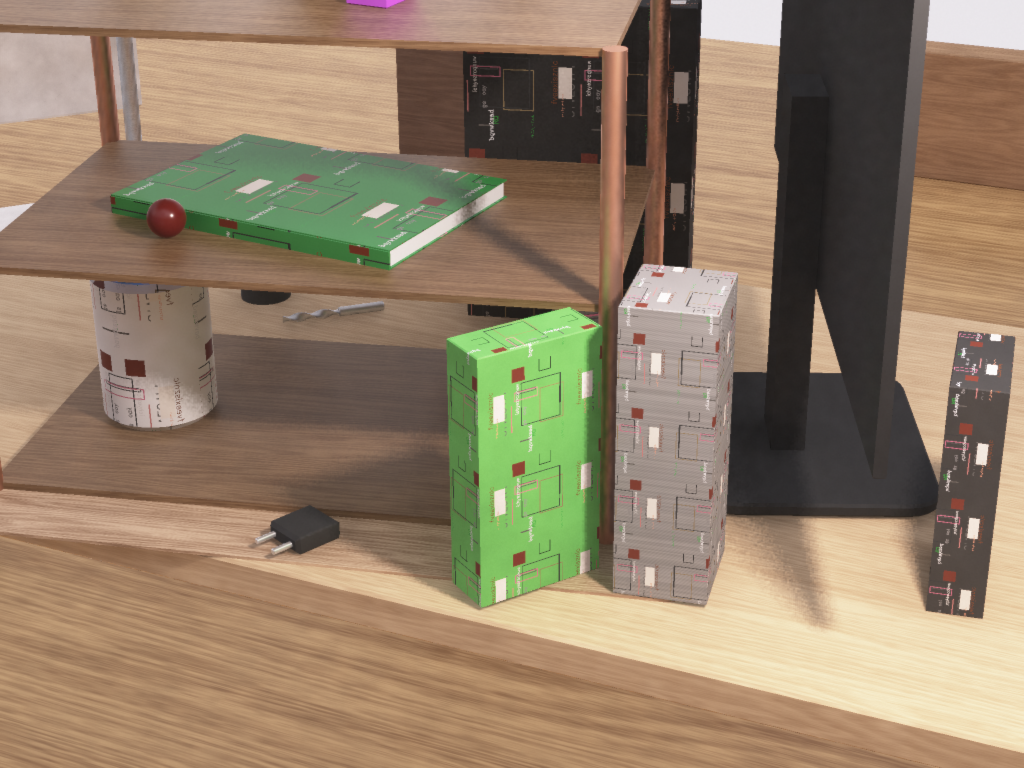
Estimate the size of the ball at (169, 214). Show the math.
Physical span ≈ 2.7 cm
Endpoints: (152, 231), (180, 204)
Span in the image = √((180 - 152)² + (231 - 204)²) = 39 px
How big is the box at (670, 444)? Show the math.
Physical span ≈ 21.6 cm
Endpoints: (663, 599), (679, 267)
Span in the image = √((679 - 663)² + (599 - 267)²) = 332 px
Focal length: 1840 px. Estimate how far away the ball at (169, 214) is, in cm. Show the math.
Distance from the camera = focal length · physical span / span in the image = 1840 · 2.7 / 39 = 127.4 cm
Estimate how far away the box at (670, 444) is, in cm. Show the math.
Distance from the camera = focal length · physical span / span in the image = 1840 · 21.6 / 332 = 119.7 cm
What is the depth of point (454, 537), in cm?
119.7
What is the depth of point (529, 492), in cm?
117.4
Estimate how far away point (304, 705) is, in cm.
265.1
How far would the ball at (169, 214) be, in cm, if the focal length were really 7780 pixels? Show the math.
Distance from the camera = focal length · physical span / span in the image = 7780 · 2.7 / 39 = 538.6 cm
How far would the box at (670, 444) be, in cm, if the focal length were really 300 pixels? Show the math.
Distance from the camera = focal length · physical span / span in the image = 300 · 21.6 / 332 = 19.5 cm
